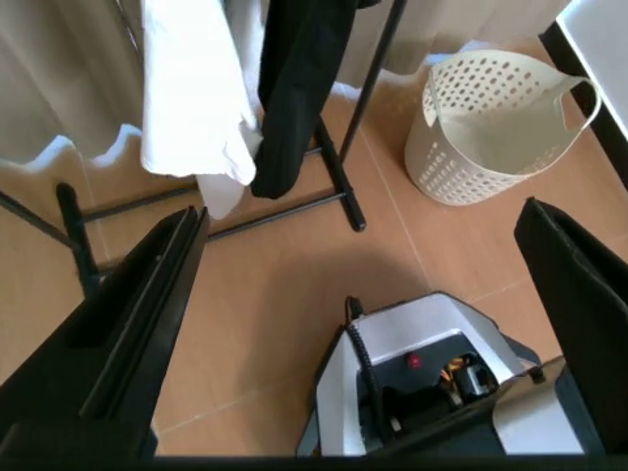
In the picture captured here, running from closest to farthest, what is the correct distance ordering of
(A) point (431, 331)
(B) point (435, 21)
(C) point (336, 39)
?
(C) point (336, 39) → (A) point (431, 331) → (B) point (435, 21)

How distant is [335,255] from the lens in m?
1.286

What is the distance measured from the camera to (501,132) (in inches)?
52.54

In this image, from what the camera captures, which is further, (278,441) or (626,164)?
(626,164)

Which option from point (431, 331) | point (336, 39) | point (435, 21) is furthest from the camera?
point (435, 21)

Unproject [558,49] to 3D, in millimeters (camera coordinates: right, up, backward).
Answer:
(909, 696, -1547)

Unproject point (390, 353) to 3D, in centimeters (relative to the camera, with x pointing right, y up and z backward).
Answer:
(17.1, -26.5, -95.1)

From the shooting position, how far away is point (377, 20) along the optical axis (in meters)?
1.140

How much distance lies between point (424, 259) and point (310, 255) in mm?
352

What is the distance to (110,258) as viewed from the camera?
1233 mm

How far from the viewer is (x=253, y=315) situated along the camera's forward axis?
120.8cm

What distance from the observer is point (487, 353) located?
38.49 inches

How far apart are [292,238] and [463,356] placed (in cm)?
58.1

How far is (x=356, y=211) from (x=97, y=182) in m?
0.784

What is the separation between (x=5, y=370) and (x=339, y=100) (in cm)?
123.7

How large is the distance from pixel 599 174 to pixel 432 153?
0.758 meters

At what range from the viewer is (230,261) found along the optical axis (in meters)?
1.249

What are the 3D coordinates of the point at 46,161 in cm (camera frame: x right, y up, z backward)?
(-79.7, 22.1, -129.4)

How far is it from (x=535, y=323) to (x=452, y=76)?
0.784 m

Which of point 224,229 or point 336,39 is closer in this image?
point 336,39

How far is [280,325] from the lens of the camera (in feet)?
3.961

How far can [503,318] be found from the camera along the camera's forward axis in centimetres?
127.4
